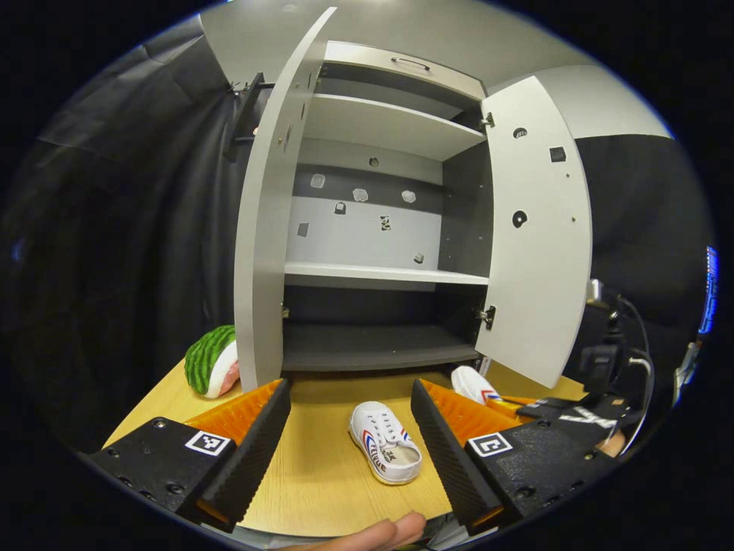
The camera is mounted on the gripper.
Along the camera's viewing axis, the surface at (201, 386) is 15.3 in out.
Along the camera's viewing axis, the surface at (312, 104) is 16.6 in out.
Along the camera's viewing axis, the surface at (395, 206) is 28.6 in out.
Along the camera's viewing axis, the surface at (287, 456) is 10.7 in out.
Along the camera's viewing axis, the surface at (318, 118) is 19.2 in out.
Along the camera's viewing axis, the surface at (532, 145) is 13.9 in out.
